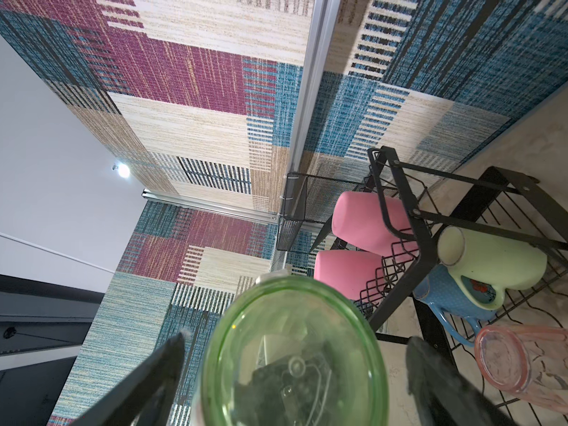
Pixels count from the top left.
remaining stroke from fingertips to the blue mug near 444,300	0.22 meters.
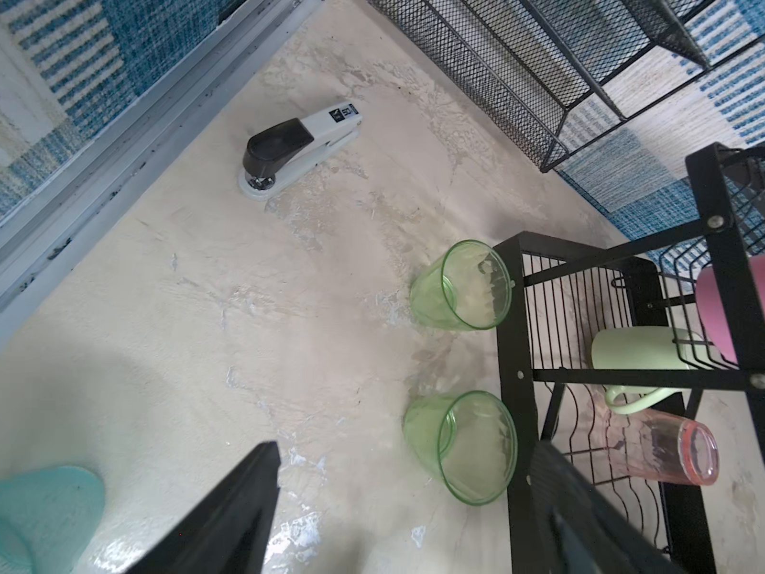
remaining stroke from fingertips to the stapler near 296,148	0.26 meters.
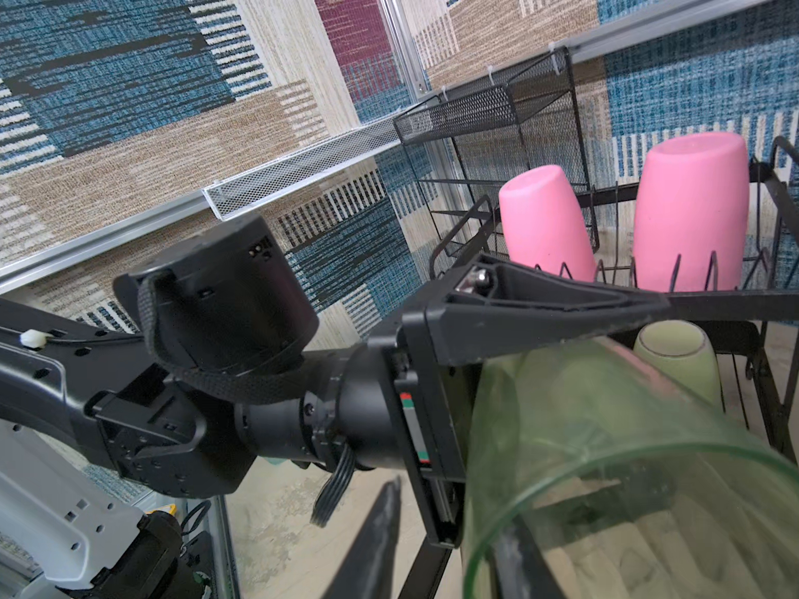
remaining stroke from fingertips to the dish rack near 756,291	0.12 meters.
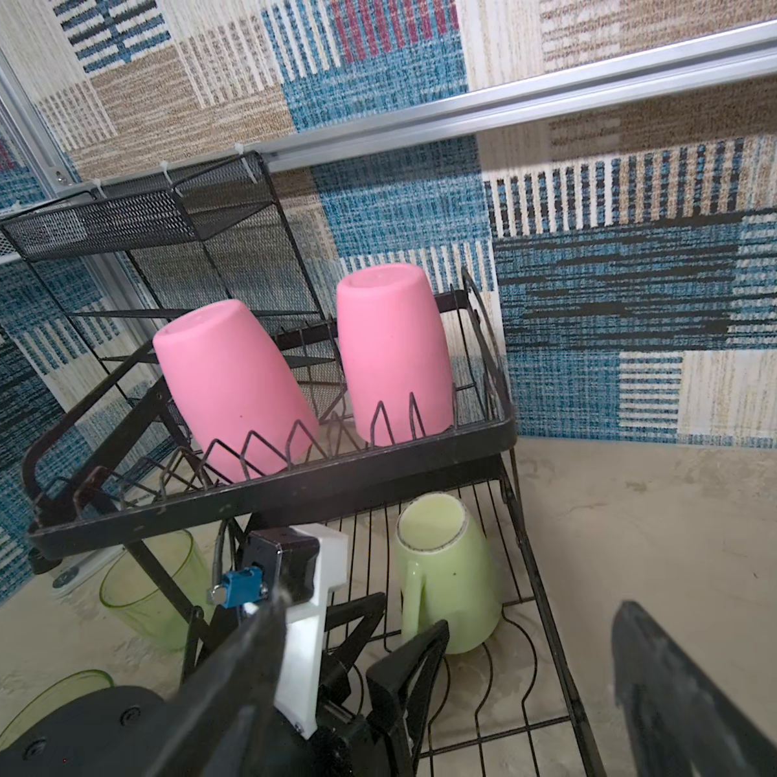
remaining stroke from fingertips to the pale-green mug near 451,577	0.17 meters.
